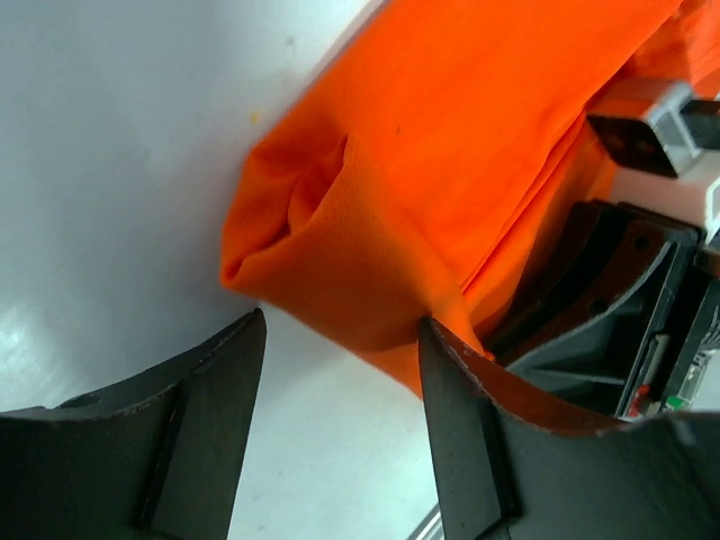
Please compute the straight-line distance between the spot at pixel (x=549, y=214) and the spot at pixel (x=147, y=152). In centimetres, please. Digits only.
18.3

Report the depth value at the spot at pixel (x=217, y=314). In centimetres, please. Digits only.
14.2

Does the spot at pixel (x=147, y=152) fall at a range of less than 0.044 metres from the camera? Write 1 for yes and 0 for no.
0

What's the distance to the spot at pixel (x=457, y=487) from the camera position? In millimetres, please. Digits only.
90

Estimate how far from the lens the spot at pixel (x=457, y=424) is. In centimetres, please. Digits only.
9.1

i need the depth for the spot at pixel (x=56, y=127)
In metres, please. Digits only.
0.095

